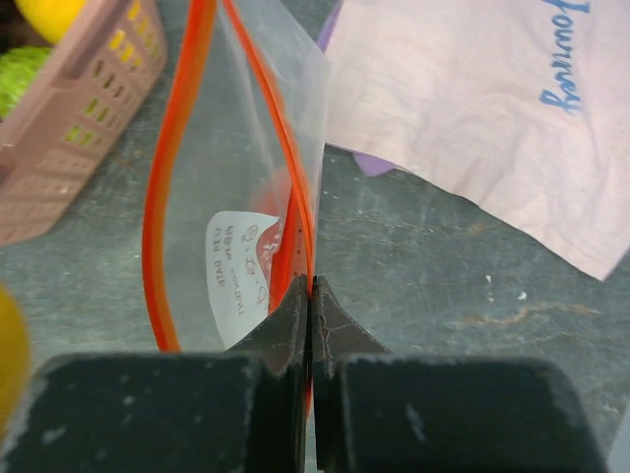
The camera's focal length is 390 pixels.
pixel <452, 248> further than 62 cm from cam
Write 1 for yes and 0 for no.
0
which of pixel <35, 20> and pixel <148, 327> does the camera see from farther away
For pixel <35, 20> versus pixel <148, 327>, the deeper object is pixel <148, 327>.
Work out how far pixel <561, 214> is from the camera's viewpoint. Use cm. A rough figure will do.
Looking through the camera, pixel <561, 214> is about 41 cm away.
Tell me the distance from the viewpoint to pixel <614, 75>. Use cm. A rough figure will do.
The camera is separated from pixel <614, 75> by 40 cm.
